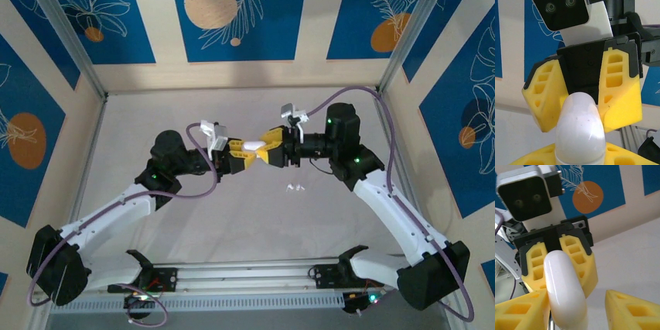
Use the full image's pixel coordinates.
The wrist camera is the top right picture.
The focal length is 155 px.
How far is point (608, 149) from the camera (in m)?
0.079
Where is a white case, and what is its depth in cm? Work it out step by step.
Pixel: (579, 134)
Opposite edges: (556, 140), (605, 140)
Span in pixels = 605 − 556 = 49 px
Physical span ≈ 2.0 cm
Depth = focal length × physical span / span in pixels = 155 × 2.0 / 49 = 6.3 cm
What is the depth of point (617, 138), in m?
0.647
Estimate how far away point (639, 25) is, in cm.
20.9
